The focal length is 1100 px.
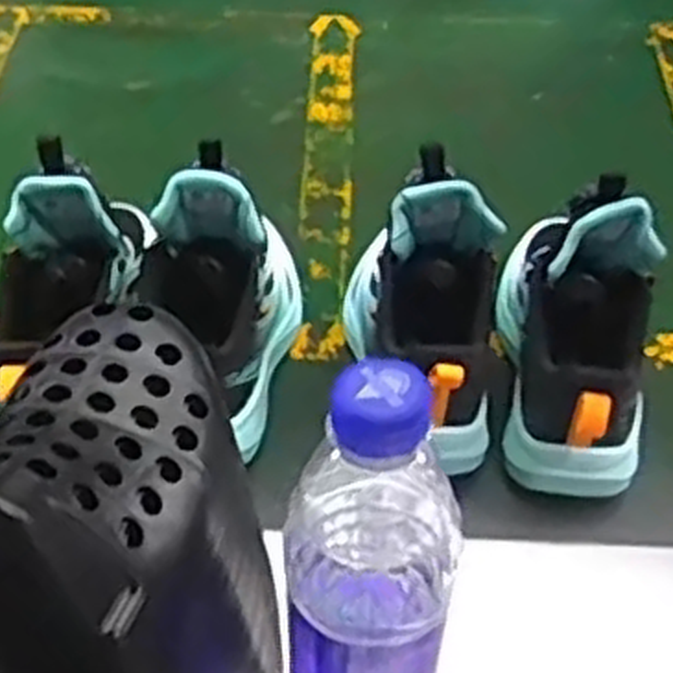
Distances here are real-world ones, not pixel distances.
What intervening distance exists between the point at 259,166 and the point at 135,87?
15.5 centimetres

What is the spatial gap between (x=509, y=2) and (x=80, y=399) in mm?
834

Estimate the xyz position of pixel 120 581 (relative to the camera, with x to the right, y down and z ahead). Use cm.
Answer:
(-7.2, 8.2, 35.6)

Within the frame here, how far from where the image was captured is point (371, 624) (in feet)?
1.235

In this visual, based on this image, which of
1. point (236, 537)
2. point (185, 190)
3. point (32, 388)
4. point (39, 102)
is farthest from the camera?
point (39, 102)

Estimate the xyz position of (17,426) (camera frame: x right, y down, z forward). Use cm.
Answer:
(-11.4, 3.2, 38.5)

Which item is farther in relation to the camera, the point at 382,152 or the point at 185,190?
the point at 382,152

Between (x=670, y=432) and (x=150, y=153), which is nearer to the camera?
(x=670, y=432)

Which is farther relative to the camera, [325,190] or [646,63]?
[646,63]

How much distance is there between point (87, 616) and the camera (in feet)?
1.134

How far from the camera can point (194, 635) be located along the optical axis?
40.5cm

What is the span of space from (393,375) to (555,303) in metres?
0.318

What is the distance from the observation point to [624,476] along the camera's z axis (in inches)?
24.60

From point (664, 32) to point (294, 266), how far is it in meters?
0.467

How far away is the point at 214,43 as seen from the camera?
0.995 m

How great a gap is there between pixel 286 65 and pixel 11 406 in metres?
0.624

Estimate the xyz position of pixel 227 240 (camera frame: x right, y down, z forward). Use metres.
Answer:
(-0.066, -0.056, 0.667)

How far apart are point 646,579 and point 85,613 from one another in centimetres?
31.7

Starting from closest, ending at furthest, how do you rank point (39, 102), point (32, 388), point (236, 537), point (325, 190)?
point (32, 388) < point (236, 537) < point (325, 190) < point (39, 102)

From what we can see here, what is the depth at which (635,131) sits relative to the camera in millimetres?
910

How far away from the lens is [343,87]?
3.133 feet

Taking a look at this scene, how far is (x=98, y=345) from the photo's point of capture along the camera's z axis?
42.6 cm

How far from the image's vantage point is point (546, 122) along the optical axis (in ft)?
2.992
